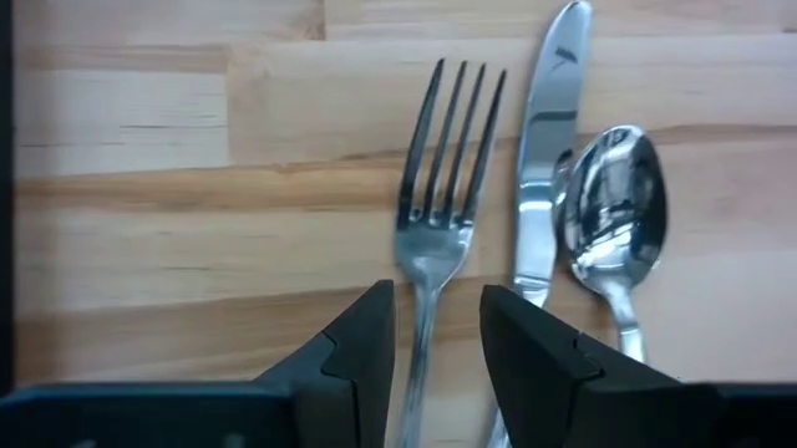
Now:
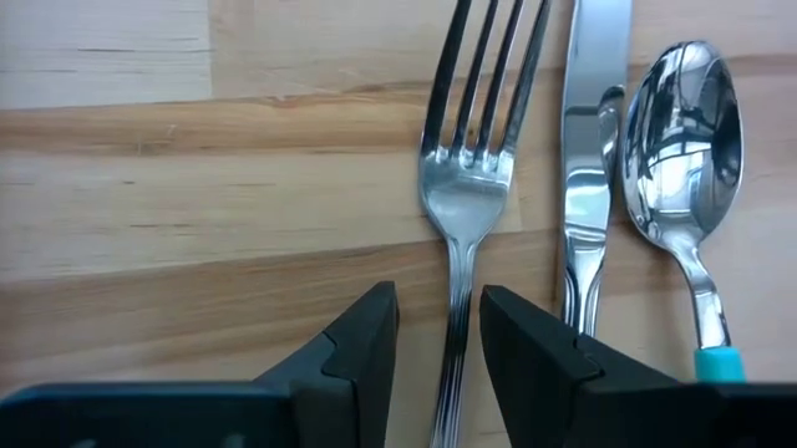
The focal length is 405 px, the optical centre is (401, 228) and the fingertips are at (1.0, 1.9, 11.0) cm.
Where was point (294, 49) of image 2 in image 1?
[296, 124]
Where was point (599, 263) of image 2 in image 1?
[543, 302]
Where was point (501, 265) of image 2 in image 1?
[460, 304]
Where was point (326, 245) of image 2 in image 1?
[318, 287]
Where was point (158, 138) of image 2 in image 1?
[188, 198]
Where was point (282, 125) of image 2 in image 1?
[284, 187]
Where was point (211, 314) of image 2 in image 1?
[225, 340]
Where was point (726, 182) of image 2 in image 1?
[653, 241]
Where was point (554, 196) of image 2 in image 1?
[508, 246]
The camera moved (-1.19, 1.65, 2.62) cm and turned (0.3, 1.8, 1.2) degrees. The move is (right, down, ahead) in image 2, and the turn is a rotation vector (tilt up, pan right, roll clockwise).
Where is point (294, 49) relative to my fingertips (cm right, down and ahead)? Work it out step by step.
Match in image 1: (296, 124)
Lens distortion: small
Corrected for the turn = (296, 124) rotated by (-0.3, -1.8, -1.2) degrees = (280, 128)
Parallax in y = 128 - 49 = 79 px
Pixels from centre = 128 - 228 = -100 px
Depth = (focal length · move down - pixels from centre · move ahead) / parallax = (405 · 1.65 - (-100) · 2.62) / 79 = (668.25 - (-262)) / 79 = 930.25 / 79 = 11.8 cm
Right of the camera = (x - centre x) · depth / focal length = (294 - 401) · 11.8 / 405 = -3.1 cm
Down from the camera = (y - centre y) · depth / focal length = (49 - 228) · 11.8 / 405 = -5.2 cm
From the fingertips = (right, down, depth) - fingertips = (-3.1, -5.2, 11.8) - (1.0, 1.9, 11.0) = (-4.1, -7.1, 0.8) cm
Between the fingers? no
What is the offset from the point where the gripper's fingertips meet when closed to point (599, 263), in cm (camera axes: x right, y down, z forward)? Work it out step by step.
Match in image 1: (543, 302)
Lens distortion: small
Corrected for the turn = (543, 302) rotated by (-0.3, -1.8, -1.2) degrees = (531, 301)
Parallax in x = 531 - 599 = -68 px
Pixels from centre = 531 - 401 = 130 px
Depth = (focal length · move right - pixels from centre · move ahead) / parallax = (405 · (-1.19) - 130 · 2.62) / (-68) = (-481.95 - 340.6) / (-68) = -822.55 / (-68) = 12.1 cm
Right of the camera = (x - centre x) · depth / focal length = (599 - 401) · 12.1 / 405 = 5.9 cm
Down from the camera = (y - centre y) · depth / focal length = (263 - 228) · 12.1 / 405 = 1.0 cm
From the fingertips = (right, down, depth) - fingertips = (5.9, 1.0, 12.1) - (1.0, 1.9, 11.0) = (4.9, -0.9, 1.1) cm
Between the fingers? maybe
